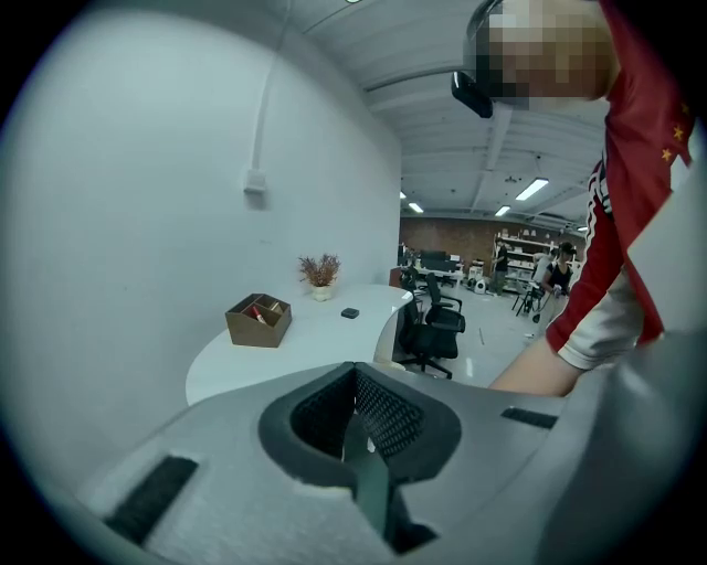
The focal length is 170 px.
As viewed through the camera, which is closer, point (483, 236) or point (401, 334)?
point (401, 334)

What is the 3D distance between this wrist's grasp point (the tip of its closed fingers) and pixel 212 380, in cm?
47.5

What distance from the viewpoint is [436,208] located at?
16.062 ft

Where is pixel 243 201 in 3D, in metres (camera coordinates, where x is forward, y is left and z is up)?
(0.597, 0.473, 0.347)

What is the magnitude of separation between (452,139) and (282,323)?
2998 millimetres

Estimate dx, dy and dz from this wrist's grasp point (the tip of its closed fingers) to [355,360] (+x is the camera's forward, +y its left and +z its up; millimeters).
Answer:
(350, 4, -177)

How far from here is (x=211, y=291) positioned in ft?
1.792

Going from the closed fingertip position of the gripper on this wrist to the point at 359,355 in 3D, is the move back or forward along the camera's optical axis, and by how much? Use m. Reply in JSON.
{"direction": "forward", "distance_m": 0.369}

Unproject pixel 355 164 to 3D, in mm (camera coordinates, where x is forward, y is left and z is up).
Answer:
(1206, -11, 968)

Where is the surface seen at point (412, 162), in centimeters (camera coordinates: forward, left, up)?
(266.4, -111.6, 227.0)

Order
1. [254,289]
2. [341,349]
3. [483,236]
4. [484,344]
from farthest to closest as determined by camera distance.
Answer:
[483,236]
[484,344]
[254,289]
[341,349]

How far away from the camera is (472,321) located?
9.290 feet

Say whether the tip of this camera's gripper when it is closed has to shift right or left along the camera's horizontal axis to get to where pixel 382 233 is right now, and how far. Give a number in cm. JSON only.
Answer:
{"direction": "right", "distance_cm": 32.2}

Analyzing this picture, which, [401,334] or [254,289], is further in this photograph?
[401,334]

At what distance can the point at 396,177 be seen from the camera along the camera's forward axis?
1977 millimetres

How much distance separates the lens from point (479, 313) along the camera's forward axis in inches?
124.03

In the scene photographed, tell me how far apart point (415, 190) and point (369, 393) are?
510.9 centimetres

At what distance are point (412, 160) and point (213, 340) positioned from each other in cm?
360.5

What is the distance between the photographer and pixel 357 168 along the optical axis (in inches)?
48.63

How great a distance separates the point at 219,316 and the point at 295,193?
2.333 feet

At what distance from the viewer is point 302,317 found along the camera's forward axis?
70.9 centimetres

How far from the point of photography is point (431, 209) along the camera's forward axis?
497.2 centimetres

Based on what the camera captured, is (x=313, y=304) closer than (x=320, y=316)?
No

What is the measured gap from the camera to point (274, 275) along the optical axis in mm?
795

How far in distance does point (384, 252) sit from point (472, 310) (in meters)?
2.939

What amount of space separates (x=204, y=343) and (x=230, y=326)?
0.256 meters

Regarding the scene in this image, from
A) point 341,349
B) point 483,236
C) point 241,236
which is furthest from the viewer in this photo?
point 483,236
